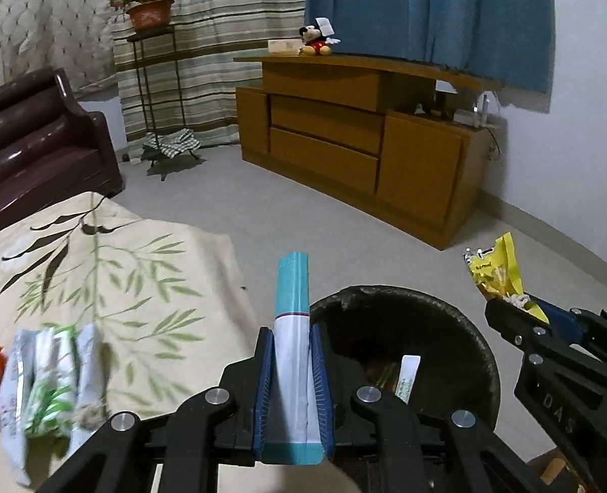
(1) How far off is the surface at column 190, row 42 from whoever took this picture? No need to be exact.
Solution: 5 ft
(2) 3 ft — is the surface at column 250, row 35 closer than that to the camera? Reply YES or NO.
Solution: NO
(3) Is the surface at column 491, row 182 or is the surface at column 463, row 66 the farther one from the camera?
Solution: the surface at column 491, row 182
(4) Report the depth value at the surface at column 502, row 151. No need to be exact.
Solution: 4 ft
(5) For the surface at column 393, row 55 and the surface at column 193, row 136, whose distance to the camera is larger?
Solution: the surface at column 193, row 136
